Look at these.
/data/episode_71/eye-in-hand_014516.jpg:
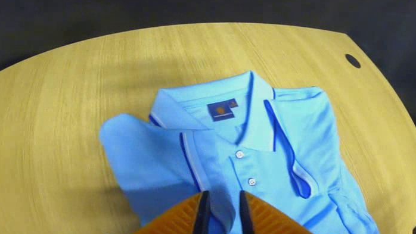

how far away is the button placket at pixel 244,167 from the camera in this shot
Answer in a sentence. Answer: From the viewpoint of this photo, the button placket at pixel 244,167 is 20.6 cm away.
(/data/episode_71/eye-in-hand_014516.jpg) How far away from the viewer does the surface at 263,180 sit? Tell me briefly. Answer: The surface at 263,180 sits 20.1 cm from the camera.
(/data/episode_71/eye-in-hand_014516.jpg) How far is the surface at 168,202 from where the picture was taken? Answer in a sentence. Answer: The surface at 168,202 has a depth from the camera of 17.0 cm.
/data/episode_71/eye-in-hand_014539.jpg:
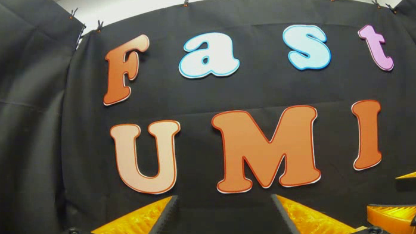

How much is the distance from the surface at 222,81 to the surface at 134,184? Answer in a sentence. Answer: The surface at 134,184 lies at a distance from the surface at 222,81 of about 59.6 cm.
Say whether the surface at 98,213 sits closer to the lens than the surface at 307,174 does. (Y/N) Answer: N
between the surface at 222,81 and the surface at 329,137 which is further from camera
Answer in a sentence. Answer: Of the surface at 222,81 and the surface at 329,137, the more remote from the camera is the surface at 222,81.
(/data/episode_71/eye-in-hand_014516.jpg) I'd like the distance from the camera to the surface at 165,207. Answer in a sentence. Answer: Looking through the camera, the surface at 165,207 is about 16.7 cm away.
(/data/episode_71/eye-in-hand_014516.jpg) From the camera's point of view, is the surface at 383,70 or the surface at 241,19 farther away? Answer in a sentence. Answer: Of the surface at 241,19 and the surface at 383,70, the more distant from the viewpoint is the surface at 383,70.
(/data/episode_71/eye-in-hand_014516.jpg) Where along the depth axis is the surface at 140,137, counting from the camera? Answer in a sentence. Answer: Seen from the camera, the surface at 140,137 lies at a depth of 19.1 cm.
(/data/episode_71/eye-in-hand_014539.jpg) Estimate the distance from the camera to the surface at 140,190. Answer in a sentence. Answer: The camera sees the surface at 140,190 at a depth of 68.0 cm.
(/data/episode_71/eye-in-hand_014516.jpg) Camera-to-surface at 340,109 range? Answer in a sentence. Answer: The surface at 340,109 has a depth from the camera of 27.5 cm.
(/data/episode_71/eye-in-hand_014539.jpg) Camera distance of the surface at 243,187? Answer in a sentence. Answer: Along the camera's viewing axis, the surface at 243,187 is 61.0 cm out.
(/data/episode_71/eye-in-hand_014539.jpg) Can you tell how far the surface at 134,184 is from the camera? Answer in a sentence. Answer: The surface at 134,184 appears at a camera distance of 69.0 cm.
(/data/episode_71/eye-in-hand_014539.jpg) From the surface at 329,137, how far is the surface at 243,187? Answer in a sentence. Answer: A straight line from the surface at 329,137 to the surface at 243,187 would be 38.5 cm long.
